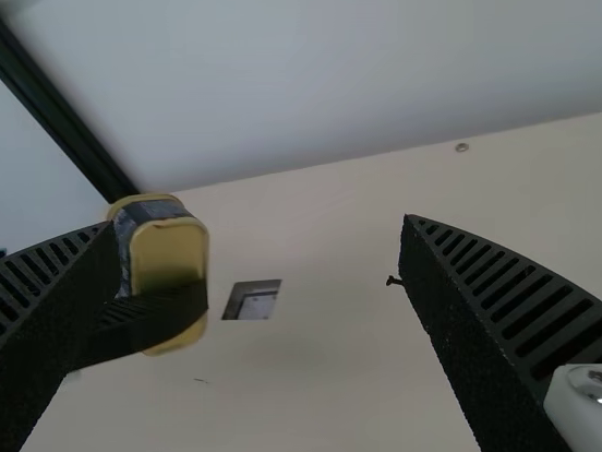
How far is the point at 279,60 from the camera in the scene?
56.2 cm

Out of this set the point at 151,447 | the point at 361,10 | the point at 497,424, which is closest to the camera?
the point at 497,424

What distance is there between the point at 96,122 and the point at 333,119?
39.5 cm

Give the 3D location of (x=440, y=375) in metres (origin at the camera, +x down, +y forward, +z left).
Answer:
(0.113, 0.324, -0.105)

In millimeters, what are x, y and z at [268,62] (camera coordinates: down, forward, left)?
(-215, 567, 43)

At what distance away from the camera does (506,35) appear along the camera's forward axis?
0.48 m

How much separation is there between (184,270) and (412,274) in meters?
0.19

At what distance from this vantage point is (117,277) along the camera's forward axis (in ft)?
0.39

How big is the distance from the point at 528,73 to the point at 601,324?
518 millimetres

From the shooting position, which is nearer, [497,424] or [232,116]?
[497,424]

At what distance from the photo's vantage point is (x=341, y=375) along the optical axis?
1.162 feet

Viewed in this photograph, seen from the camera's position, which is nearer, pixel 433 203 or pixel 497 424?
pixel 497 424

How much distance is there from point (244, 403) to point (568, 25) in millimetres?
507

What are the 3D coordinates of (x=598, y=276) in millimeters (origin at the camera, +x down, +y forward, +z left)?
(39, 332, -227)

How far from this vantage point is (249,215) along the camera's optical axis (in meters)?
0.56

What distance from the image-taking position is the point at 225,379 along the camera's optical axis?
1.292 feet

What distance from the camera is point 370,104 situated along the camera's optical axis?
0.57 meters

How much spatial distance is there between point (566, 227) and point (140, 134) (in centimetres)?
60.9

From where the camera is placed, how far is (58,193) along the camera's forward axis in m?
0.85

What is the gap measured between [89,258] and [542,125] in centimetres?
50.2

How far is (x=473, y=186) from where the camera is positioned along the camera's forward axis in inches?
17.66

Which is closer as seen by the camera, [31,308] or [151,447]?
[31,308]

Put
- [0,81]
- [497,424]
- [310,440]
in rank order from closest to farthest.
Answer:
[497,424] < [310,440] < [0,81]
